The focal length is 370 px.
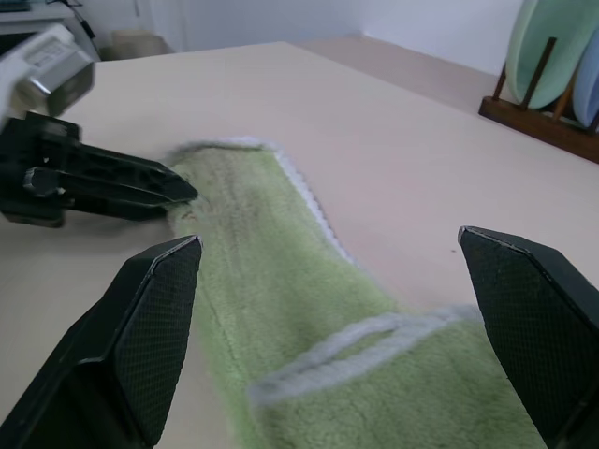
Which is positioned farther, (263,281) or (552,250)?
(263,281)

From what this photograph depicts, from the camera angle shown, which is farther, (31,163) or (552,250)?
(31,163)

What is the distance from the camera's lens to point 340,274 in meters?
0.211

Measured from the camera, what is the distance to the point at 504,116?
41.6 cm

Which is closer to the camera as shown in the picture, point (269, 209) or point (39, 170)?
point (39, 170)

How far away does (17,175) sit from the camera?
0.186 m

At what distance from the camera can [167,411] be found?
0.243ft

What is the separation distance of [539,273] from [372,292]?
0.131m

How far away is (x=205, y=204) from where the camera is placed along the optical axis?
257mm

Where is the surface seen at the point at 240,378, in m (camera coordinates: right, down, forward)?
(-0.023, 0.066, 0.157)

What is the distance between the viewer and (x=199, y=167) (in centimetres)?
29.3

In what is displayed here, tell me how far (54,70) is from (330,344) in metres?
0.205

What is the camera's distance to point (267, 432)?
0.434 ft

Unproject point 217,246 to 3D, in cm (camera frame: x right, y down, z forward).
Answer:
(-4.8, 1.4, 22.8)

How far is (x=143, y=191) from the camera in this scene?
0.221 meters

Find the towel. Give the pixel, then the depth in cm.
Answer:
(280, 281), 20.7 cm

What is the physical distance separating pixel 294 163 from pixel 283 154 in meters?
0.016

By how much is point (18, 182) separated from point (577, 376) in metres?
0.232
